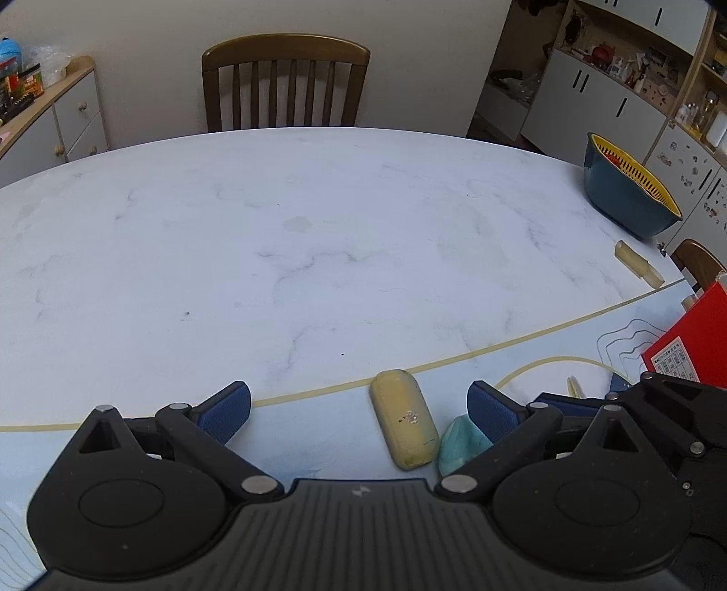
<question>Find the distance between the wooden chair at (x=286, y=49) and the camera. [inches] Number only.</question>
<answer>27.6</answer>
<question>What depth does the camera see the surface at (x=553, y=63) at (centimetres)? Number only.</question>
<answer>166.7</answer>
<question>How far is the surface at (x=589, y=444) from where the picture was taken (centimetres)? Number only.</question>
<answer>6.5</answer>
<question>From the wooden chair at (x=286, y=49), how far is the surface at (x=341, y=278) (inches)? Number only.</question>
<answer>32.6</answer>
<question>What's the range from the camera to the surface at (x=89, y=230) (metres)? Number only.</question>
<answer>0.213</answer>
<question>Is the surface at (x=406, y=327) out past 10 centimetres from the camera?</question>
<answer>yes</answer>
